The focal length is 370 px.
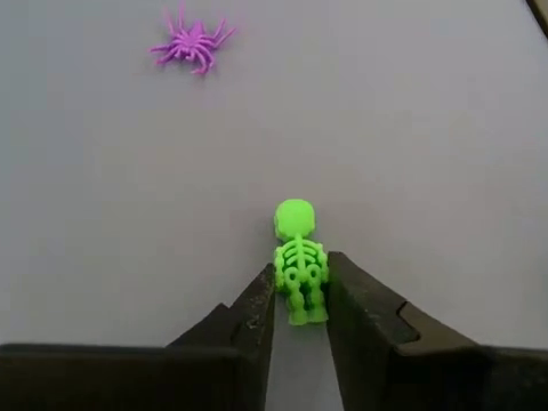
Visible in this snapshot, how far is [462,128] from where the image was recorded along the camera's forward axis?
0.13m

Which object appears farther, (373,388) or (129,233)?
(129,233)

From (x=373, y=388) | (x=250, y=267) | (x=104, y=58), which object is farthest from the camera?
(x=104, y=58)

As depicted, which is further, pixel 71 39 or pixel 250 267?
pixel 71 39

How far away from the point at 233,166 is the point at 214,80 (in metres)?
0.03

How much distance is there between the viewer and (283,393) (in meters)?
0.10

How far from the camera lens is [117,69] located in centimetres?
12.9

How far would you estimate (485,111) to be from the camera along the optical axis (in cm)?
13.1

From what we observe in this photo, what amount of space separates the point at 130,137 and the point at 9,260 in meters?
0.05

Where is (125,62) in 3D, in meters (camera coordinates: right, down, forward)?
(-0.054, -0.052, 0.130)

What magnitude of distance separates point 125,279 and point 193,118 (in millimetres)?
57

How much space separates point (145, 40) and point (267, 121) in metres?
0.06

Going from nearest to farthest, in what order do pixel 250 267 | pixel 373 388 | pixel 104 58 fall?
pixel 373 388 → pixel 250 267 → pixel 104 58

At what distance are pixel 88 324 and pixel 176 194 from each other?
0.04 metres

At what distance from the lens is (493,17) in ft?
0.48

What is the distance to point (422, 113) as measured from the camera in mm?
130

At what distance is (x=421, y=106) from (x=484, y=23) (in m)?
0.05

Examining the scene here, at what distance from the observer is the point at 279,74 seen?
13.2cm

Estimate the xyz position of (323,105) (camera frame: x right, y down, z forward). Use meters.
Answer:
(0.017, -0.034, 0.128)

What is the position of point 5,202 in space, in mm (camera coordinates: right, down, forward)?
(-85, -1, 110)

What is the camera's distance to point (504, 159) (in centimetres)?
12.5

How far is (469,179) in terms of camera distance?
4.81 inches

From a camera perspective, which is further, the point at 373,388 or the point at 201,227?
the point at 201,227
